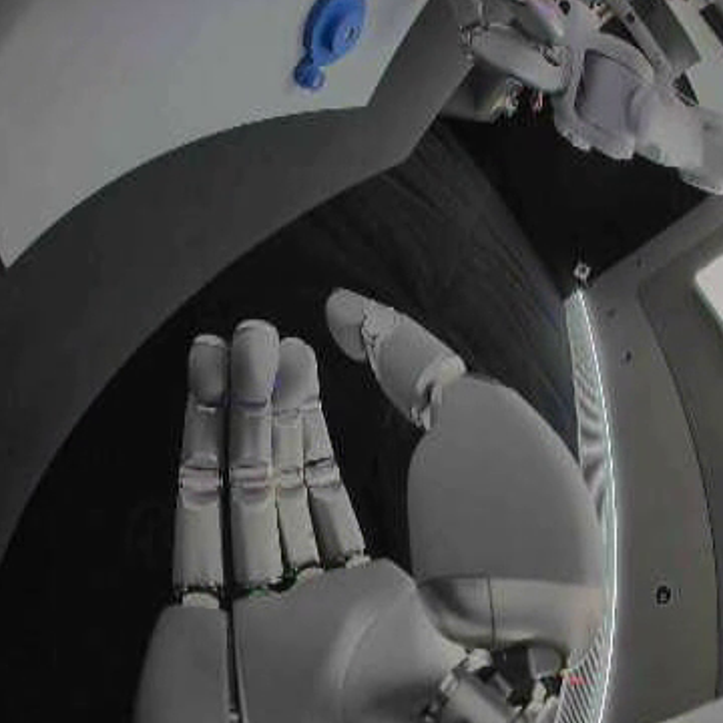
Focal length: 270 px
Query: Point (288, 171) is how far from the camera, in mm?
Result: 299 millimeters.
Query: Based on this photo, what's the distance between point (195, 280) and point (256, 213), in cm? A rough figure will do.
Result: 10 centimeters.
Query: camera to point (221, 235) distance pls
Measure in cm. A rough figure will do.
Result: 27 centimeters.
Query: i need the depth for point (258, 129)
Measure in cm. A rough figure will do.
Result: 20 centimeters.
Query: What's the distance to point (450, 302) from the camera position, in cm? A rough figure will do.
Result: 114 centimeters.
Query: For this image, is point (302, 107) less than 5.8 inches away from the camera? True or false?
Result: False.
